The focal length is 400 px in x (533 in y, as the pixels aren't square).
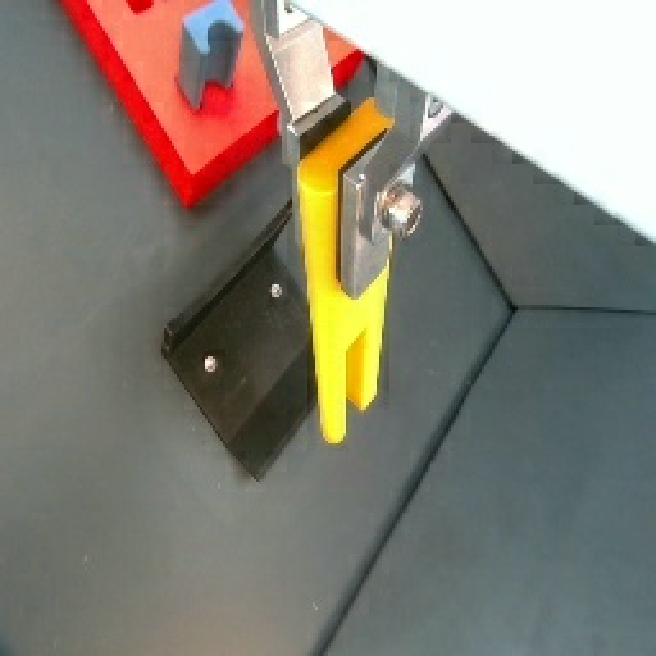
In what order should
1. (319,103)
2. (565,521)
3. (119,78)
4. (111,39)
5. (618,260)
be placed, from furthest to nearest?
(618,260) → (565,521) → (119,78) → (111,39) → (319,103)

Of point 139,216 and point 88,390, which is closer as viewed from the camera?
point 88,390

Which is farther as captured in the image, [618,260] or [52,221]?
[618,260]

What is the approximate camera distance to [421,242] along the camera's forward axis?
44.4cm

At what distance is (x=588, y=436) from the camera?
1.227 feet

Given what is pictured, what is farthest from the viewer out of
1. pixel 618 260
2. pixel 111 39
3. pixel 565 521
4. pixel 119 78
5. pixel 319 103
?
pixel 618 260

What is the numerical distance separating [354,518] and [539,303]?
0.949 feet

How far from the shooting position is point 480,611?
316mm

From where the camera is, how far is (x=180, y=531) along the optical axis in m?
0.305

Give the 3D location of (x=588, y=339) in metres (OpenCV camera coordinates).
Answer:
(0.291, 0.009, 0.431)

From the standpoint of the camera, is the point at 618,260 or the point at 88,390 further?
the point at 618,260

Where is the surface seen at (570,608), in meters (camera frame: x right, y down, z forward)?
(0.193, 0.163, 0.306)

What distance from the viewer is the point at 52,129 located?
0.316 meters

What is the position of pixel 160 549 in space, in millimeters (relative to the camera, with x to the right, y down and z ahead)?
(-120, 125, 298)

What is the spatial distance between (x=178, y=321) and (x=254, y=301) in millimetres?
95

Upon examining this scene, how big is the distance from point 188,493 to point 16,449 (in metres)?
0.118

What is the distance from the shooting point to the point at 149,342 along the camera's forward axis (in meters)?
0.319

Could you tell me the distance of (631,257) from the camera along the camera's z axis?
0.427 metres

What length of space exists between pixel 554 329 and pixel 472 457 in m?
0.162

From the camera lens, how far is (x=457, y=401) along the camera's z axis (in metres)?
0.428

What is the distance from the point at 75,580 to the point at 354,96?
420mm

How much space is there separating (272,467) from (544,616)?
0.757ft

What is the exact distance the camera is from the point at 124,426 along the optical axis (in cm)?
30.2
